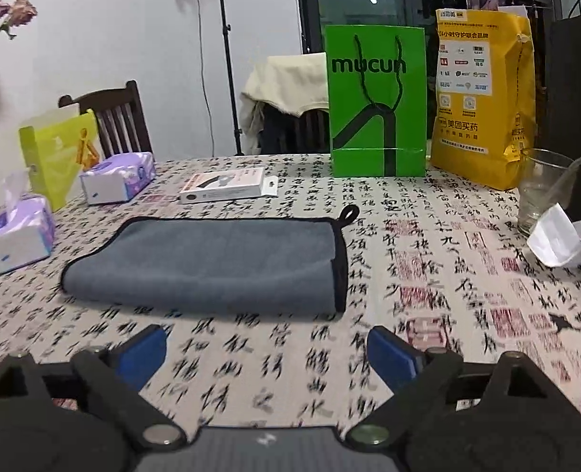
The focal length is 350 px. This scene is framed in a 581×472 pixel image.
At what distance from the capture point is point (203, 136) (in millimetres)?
1782

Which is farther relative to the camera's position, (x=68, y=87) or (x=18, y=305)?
(x=68, y=87)

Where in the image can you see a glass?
(546, 189)

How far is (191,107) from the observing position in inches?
66.00

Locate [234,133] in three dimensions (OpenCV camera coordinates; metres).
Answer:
(-0.303, -0.560, 1.867)

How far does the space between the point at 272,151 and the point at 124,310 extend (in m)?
1.242

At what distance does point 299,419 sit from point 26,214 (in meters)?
0.456

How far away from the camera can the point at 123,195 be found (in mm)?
581

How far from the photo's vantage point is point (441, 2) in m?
2.155

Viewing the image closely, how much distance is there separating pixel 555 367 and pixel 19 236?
2.030 feet

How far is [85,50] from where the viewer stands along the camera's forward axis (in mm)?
948

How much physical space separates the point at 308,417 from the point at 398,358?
4.96 inches

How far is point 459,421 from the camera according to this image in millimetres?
55

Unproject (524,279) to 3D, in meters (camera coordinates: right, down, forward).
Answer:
(0.248, 0.043, 0.312)

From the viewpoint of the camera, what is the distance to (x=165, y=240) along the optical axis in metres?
0.415

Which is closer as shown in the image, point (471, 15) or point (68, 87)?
point (471, 15)

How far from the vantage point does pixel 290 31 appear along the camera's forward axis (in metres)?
1.743

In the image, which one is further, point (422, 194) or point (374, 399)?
point (422, 194)
